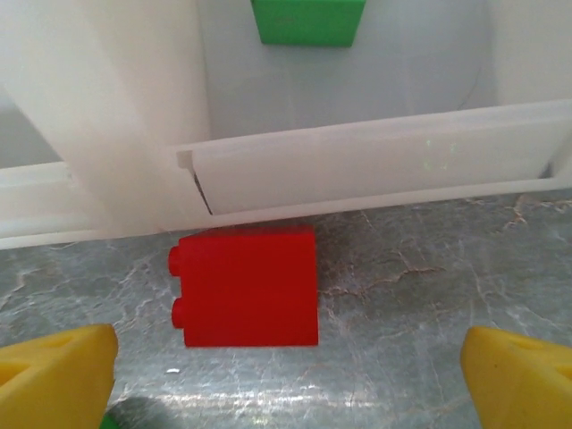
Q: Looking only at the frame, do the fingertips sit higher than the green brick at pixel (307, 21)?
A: no
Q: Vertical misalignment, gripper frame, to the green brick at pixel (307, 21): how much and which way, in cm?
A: 7.8cm up
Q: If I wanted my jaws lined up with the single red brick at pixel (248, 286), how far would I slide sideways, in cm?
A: 1.2cm to the left
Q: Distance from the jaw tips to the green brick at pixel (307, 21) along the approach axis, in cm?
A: 5.3cm
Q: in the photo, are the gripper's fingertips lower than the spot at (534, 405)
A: no
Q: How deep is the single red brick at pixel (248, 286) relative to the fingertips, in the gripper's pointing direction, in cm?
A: 0.9cm
